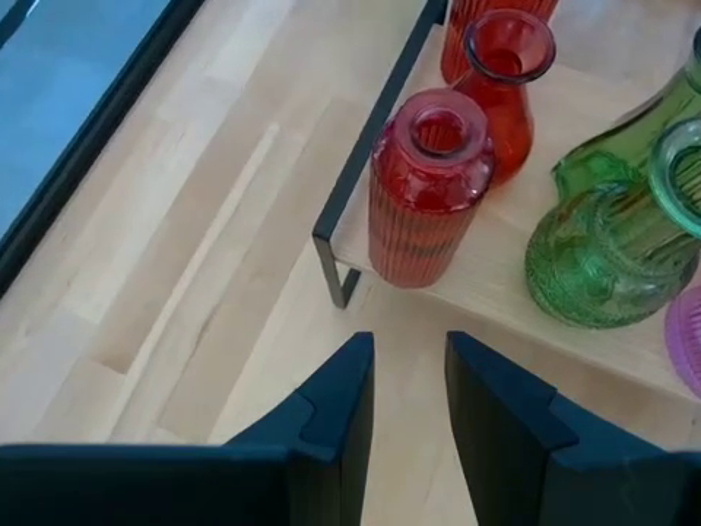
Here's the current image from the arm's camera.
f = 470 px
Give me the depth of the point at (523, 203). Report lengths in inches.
11.9 in.

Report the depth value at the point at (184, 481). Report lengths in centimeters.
3.5 cm.

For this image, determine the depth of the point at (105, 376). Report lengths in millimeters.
425 mm.

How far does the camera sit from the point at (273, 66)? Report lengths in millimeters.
526 mm.

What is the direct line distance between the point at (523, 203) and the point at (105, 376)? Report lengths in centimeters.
37.9 cm.

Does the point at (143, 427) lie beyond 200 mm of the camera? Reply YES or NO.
YES.

